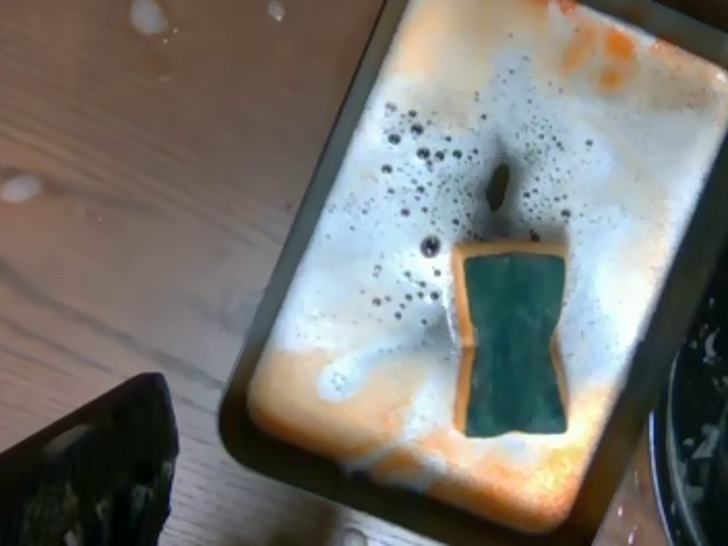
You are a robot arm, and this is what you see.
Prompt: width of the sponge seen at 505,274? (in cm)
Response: roughly 4 cm

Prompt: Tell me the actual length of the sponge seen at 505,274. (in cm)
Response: Around 9 cm long.

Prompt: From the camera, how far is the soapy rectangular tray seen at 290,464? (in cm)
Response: The depth is 33 cm.

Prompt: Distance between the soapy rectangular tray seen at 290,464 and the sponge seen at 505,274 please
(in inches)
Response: I'd say 6 in.

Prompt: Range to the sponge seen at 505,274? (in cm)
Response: I'd estimate 32 cm.

